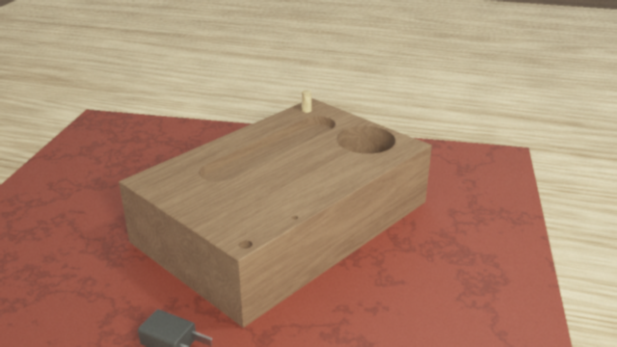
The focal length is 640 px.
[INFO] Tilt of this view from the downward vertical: 59°
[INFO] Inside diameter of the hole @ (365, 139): 51 millimetres
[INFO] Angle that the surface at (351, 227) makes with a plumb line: 0°
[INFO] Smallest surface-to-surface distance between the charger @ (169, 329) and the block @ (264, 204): 27 millimetres
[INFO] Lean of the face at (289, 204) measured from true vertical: 90°
